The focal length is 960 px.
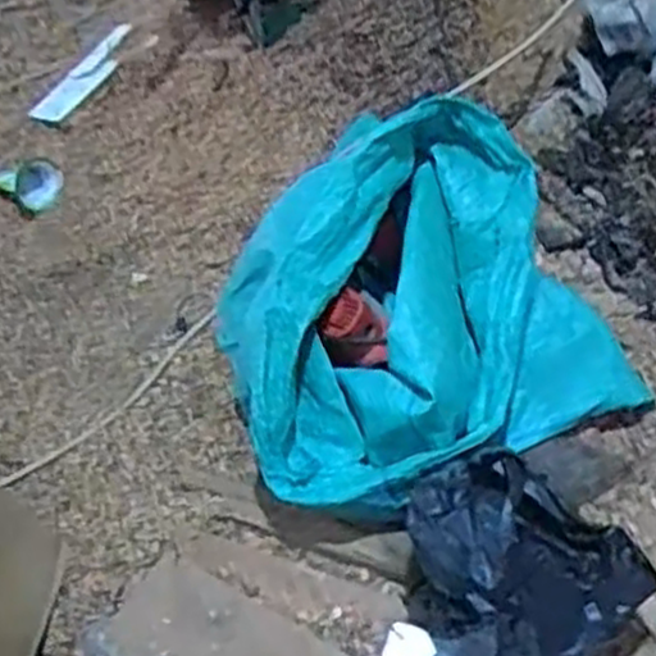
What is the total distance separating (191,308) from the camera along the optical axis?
1099 millimetres

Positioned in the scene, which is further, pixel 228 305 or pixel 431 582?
pixel 228 305

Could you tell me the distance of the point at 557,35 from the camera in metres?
1.275

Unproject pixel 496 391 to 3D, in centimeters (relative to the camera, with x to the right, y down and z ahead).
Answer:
(15.0, 5.6, 85.6)

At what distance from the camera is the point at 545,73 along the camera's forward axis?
1231 millimetres

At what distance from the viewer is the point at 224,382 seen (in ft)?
3.422

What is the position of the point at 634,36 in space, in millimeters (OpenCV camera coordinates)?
(381, -362, 1173)

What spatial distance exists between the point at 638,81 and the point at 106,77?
0.750 meters

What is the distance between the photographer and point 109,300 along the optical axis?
3.716ft

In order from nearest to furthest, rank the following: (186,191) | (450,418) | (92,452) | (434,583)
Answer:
(434,583)
(450,418)
(92,452)
(186,191)

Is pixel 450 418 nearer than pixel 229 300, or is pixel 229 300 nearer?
pixel 450 418

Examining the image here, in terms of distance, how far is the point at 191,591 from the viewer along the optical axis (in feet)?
2.704

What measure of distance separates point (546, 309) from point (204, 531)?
0.415 metres

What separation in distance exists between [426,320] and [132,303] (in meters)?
0.421

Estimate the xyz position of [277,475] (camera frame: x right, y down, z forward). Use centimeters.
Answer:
(-4.4, 13.0, 85.2)

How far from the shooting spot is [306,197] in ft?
3.197

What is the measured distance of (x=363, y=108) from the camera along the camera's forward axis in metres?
1.200

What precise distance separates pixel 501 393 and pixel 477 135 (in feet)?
0.869

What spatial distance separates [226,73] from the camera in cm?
128.5

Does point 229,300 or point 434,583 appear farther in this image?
point 229,300

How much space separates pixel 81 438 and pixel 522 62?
73.8cm

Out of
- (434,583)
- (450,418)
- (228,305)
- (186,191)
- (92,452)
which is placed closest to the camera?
(434,583)

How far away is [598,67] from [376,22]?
0.296 metres
